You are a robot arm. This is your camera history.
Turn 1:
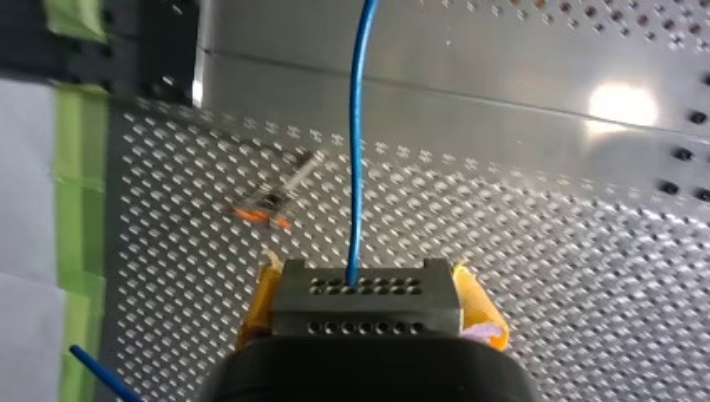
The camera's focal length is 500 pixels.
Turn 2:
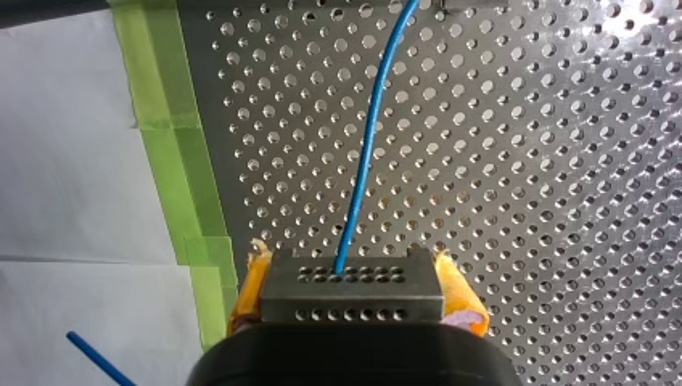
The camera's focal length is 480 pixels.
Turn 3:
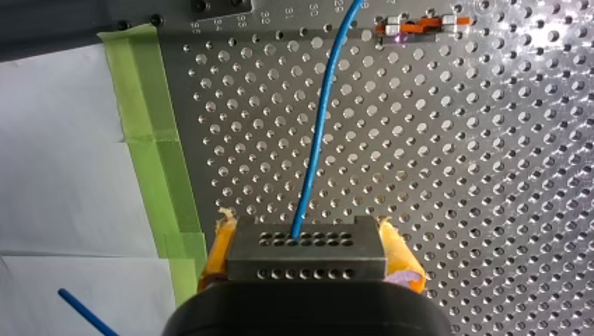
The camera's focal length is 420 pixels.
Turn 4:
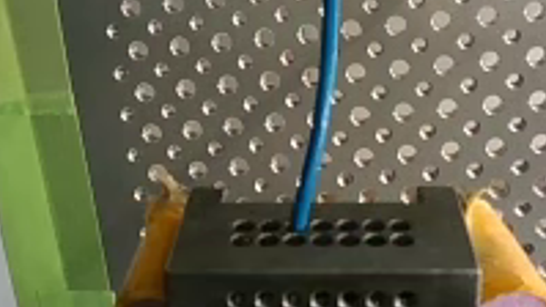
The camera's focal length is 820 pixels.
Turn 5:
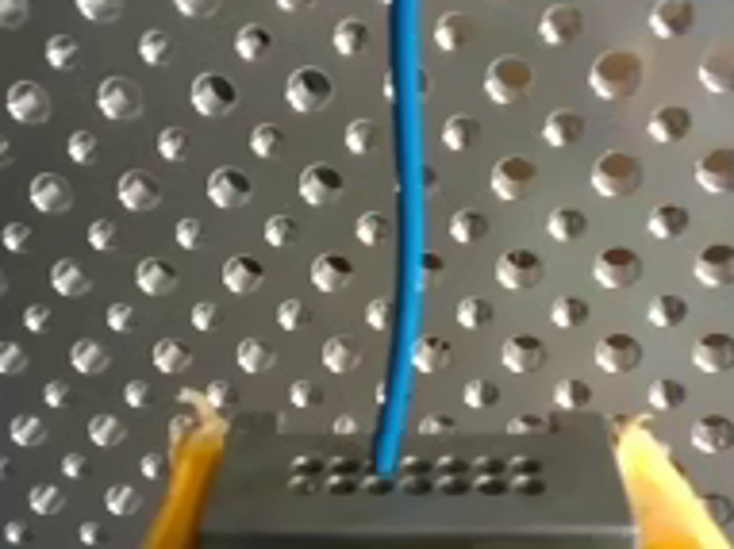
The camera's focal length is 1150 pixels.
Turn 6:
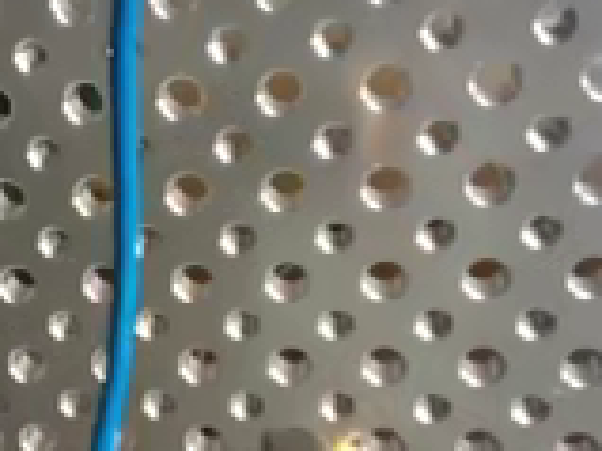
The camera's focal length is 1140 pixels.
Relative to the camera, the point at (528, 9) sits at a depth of 225 mm.
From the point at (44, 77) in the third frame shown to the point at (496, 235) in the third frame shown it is 432 mm.
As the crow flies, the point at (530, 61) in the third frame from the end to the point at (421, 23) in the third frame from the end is 52 mm.
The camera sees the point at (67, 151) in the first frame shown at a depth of 480 mm.
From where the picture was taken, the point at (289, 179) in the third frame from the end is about 391 mm away.
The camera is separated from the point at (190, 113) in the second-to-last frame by 239 mm.
